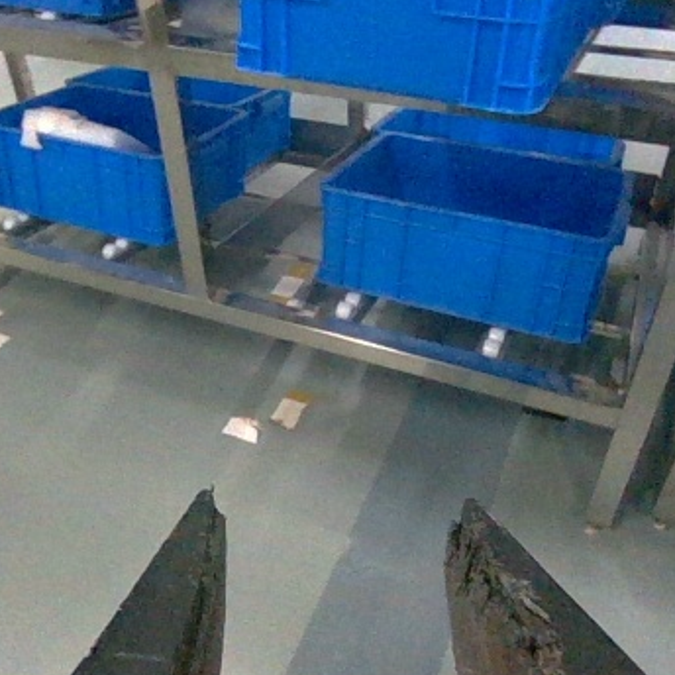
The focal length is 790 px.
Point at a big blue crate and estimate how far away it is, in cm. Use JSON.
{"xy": [479, 234], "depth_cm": 110.9}
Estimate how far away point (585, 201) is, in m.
1.321
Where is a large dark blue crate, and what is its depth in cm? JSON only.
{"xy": [265, 106], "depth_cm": 166.3}
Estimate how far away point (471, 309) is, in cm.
118.0
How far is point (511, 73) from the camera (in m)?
0.714
